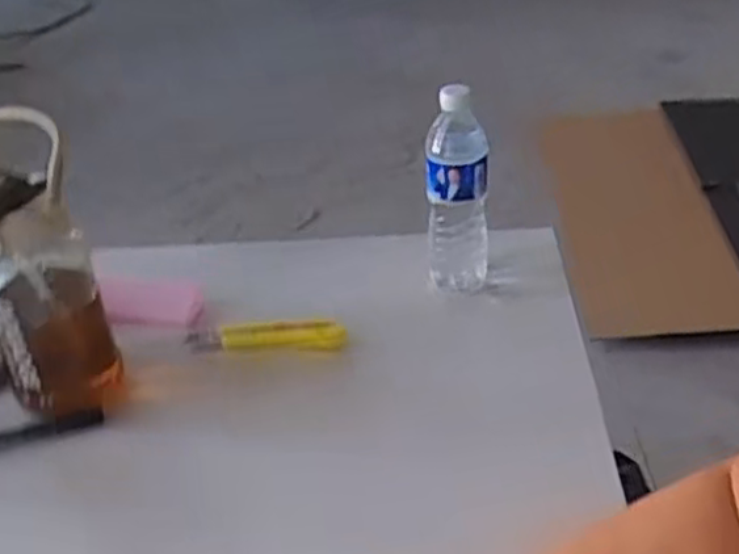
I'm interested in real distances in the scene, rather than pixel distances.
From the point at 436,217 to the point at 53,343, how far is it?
1.332 ft

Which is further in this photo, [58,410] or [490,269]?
[490,269]

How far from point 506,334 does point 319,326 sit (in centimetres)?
20.5

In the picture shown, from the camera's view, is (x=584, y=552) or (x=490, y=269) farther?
(x=490, y=269)

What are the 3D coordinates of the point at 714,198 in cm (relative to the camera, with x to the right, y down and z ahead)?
(100.6, -22.8, 265.0)

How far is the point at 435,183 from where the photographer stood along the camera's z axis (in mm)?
945

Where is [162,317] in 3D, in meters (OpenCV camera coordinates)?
(-0.226, 0.044, 1.007)

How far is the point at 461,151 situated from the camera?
979 mm

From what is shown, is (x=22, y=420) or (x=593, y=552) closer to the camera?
(x=593, y=552)

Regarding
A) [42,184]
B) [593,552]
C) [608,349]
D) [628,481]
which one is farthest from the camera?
[608,349]

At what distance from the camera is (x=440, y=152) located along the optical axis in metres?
0.967

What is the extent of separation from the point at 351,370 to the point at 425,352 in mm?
91

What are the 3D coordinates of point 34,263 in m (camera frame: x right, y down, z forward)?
(-0.297, -0.012, 0.824)

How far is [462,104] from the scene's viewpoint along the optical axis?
0.923 metres

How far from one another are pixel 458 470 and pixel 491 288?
21.6cm

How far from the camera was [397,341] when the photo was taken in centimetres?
99.5

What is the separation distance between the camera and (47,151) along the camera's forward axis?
32.75 inches

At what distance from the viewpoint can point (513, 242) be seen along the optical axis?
3.471 feet

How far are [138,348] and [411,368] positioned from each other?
295 mm

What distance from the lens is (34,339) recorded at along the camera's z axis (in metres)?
0.853

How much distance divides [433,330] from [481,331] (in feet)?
0.170

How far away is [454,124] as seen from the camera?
0.938 m

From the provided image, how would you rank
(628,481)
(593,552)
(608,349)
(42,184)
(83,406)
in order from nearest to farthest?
(593,552)
(42,184)
(83,406)
(628,481)
(608,349)
